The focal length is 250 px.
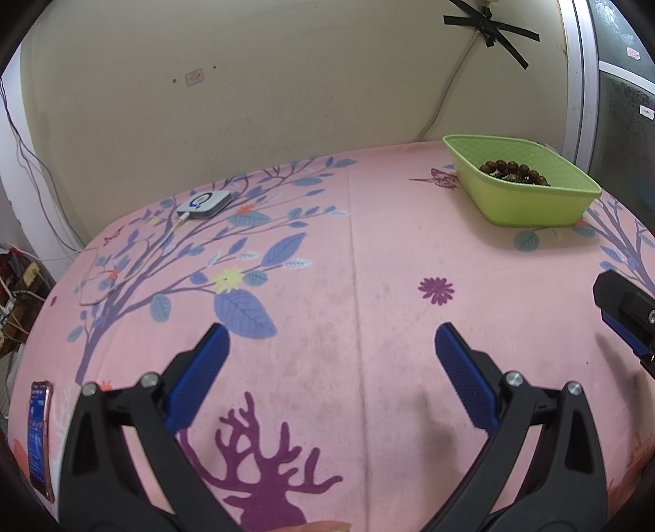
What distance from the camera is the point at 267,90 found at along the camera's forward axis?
12.78 inches

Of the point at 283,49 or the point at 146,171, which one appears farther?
the point at 146,171

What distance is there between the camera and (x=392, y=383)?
126mm

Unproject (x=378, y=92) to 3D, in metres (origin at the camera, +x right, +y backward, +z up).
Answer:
(0.078, -0.336, 0.270)

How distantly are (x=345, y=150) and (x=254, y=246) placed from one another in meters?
0.257

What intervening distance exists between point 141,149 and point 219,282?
15.04 inches

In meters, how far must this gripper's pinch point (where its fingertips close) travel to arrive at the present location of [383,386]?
0.047

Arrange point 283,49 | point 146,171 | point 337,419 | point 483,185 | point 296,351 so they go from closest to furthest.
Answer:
point 337,419, point 296,351, point 483,185, point 283,49, point 146,171

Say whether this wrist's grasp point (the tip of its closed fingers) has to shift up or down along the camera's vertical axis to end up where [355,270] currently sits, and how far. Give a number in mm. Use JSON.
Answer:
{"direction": "up", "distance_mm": 27}

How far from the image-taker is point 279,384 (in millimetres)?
137

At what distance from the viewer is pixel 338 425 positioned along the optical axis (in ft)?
0.370

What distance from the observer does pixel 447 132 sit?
0.377 m

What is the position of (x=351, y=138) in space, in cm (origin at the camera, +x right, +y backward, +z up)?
(3.5, -39.1, 20.5)

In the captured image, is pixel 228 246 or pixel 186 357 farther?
pixel 228 246

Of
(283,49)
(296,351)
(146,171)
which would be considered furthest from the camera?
(146,171)

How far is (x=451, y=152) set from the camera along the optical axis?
24.6 centimetres

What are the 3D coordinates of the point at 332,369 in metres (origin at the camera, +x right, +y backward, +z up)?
(0.001, -0.140, -0.064)

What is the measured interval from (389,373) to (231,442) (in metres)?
0.102

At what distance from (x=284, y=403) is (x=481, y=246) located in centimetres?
19.6

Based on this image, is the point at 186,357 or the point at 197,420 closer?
the point at 186,357

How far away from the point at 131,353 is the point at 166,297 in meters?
0.069

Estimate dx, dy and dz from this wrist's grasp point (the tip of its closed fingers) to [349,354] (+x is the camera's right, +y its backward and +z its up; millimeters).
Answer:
(12, -15, -22)

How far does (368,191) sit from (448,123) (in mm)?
238

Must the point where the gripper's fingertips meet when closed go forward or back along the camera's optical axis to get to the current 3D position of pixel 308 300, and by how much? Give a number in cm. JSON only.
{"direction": "forward", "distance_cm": 5.2}

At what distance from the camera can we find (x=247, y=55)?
279 millimetres

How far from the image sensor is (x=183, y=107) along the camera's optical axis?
319 mm

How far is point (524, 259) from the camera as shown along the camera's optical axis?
169 mm
